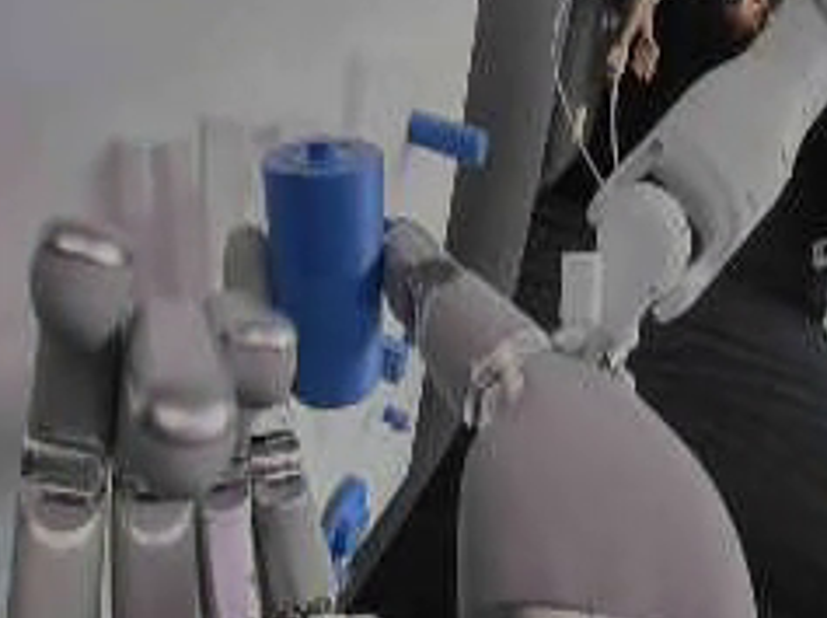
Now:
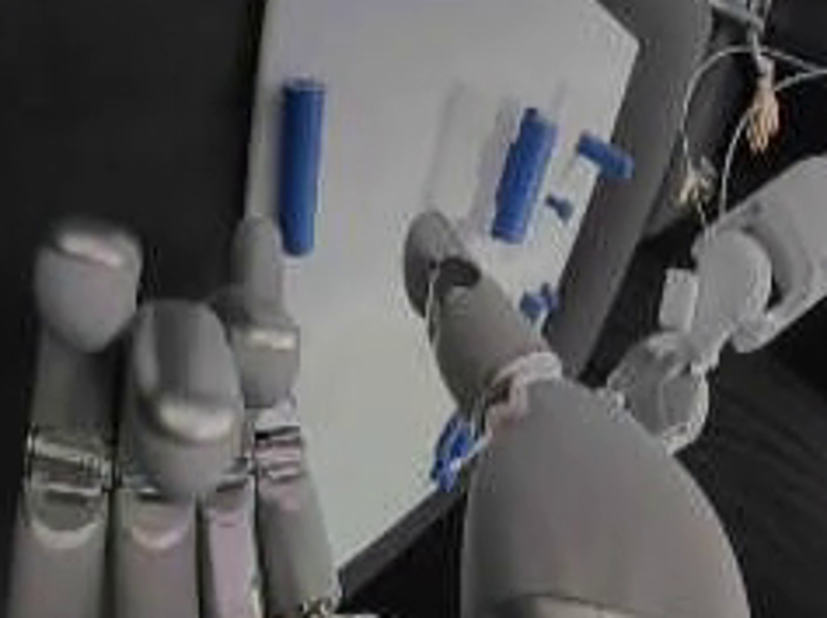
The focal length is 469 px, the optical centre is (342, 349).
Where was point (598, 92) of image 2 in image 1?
[431, 63]
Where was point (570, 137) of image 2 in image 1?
[397, 136]
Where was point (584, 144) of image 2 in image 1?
[419, 140]
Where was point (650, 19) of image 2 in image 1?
out of view
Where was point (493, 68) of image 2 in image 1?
[206, 95]
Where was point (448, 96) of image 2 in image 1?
[116, 179]
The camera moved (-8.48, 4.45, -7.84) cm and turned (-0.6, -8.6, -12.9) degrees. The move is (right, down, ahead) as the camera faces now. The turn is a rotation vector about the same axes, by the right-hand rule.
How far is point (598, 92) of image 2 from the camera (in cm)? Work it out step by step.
Same point in image 1: (431, 63)
Lens distortion: too large to triangulate
Depth ≈ 32.0 cm
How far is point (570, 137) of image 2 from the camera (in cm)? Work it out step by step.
Same point in image 1: (397, 136)
Lens distortion: too large to triangulate
Depth ≈ 31.5 cm
